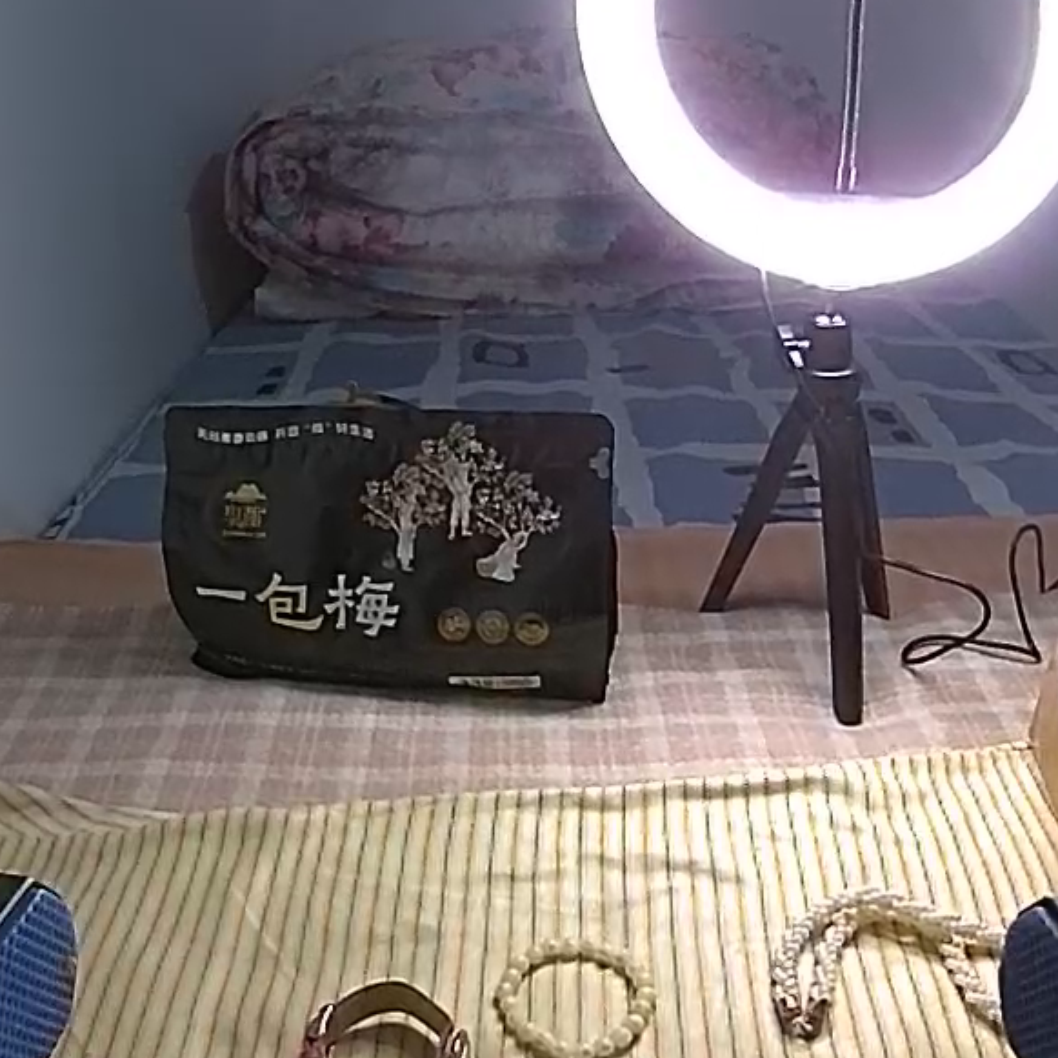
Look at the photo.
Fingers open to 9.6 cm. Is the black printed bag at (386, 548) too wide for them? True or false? true
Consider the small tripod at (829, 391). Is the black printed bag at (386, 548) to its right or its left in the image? left
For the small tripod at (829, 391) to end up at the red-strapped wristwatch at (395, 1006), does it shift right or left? left
